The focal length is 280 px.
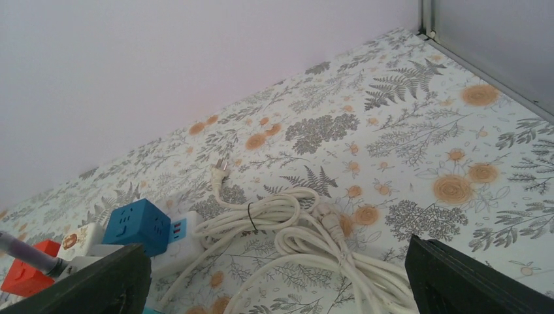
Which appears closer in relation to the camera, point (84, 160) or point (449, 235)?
point (449, 235)

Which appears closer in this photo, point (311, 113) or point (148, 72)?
point (311, 113)

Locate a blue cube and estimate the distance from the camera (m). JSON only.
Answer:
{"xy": [141, 226], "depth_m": 0.364}

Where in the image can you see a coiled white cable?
(264, 213)

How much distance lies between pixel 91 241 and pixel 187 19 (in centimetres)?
39.9

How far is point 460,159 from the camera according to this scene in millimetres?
356

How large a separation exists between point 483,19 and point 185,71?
545mm

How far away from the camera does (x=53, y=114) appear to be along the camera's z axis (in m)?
0.579

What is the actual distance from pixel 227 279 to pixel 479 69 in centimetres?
51.6

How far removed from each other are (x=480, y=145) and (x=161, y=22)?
545 mm

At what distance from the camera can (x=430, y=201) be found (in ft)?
1.104

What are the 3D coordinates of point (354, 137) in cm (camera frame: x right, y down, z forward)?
(12.1, -3.5, 44.6)

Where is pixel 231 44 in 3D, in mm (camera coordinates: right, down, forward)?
(-93, -229, 556)

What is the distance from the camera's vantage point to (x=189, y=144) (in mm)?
604

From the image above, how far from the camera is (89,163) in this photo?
0.684 metres

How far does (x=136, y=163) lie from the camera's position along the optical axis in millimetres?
635

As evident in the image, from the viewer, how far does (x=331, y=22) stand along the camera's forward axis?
1.858ft

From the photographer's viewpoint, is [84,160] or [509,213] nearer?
[509,213]

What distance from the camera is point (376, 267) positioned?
288 mm
